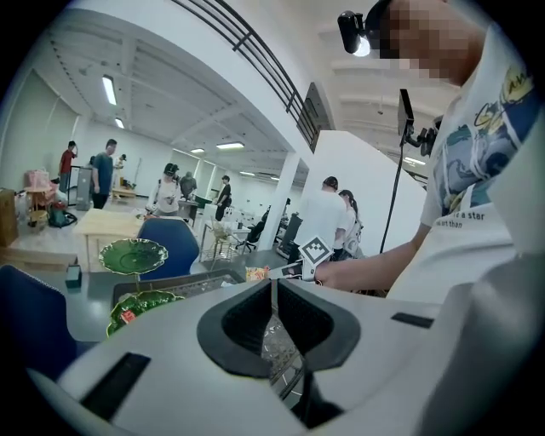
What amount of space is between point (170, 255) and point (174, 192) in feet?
5.102

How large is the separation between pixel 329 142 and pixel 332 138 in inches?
6.23

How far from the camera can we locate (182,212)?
336.0 cm

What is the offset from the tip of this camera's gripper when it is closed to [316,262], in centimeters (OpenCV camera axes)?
(9.3, 6.0, 18.5)

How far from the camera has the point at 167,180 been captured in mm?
1603

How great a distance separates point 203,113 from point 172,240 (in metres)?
2.940

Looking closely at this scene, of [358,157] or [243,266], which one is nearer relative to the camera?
[243,266]

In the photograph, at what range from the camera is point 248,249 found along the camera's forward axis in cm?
334.8

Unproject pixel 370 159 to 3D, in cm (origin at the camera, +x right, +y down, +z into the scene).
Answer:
(237.4, -141.0, 263.1)

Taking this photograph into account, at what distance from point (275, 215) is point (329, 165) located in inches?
77.82

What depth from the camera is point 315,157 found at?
3394mm

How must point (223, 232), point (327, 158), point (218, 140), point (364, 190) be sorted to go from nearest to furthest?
point (223, 232) → point (364, 190) → point (327, 158) → point (218, 140)

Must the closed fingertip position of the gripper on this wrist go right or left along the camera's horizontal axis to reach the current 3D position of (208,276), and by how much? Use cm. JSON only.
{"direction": "left", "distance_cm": 36.4}

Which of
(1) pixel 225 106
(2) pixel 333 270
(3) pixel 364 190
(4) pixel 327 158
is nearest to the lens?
(2) pixel 333 270

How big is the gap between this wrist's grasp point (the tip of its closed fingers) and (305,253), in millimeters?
218

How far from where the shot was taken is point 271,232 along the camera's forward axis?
114.66 inches

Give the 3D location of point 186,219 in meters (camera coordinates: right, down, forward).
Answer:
(-2.729, 0.097, 3.571)

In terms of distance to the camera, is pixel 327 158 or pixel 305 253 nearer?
pixel 305 253

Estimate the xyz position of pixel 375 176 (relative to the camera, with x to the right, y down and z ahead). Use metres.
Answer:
(2.432, -0.949, 2.559)

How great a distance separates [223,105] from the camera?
190.0cm

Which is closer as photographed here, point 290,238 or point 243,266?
point 243,266

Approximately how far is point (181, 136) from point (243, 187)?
339.8 cm

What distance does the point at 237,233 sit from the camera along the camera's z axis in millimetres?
2167

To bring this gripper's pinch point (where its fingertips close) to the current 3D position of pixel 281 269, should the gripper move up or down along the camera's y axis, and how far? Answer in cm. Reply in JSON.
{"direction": "down", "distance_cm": 9.0}

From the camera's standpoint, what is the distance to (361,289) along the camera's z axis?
25.7 cm

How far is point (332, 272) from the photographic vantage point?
288 millimetres

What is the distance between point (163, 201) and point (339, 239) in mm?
2577
